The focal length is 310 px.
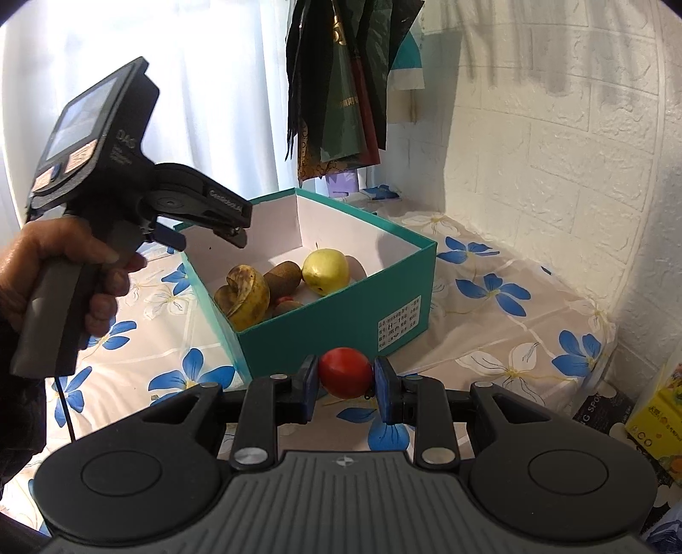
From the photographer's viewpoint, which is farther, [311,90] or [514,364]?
[311,90]

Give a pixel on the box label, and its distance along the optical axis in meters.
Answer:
(399,324), 0.310 meters

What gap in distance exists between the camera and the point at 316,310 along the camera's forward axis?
0.23 m

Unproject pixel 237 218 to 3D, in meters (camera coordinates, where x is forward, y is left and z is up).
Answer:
(0.211, 0.075, 0.048)

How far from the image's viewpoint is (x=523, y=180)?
1.401 ft

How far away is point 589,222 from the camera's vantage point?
0.34m

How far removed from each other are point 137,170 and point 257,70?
55.6cm

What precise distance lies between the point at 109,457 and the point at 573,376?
0.38 m

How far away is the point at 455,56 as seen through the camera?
1.409 ft

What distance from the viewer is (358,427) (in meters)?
0.26

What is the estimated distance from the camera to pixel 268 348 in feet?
0.73

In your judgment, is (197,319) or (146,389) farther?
(197,319)

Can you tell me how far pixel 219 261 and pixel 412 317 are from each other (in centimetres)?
31.0

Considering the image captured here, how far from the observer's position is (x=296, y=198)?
0.50m

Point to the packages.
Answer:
(652, 414)

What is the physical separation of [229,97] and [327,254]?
45.8 centimetres

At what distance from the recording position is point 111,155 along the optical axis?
13.5cm

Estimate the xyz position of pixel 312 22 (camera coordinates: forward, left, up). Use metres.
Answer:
(0.342, 0.047, 0.384)

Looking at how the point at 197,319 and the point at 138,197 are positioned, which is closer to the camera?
the point at 138,197
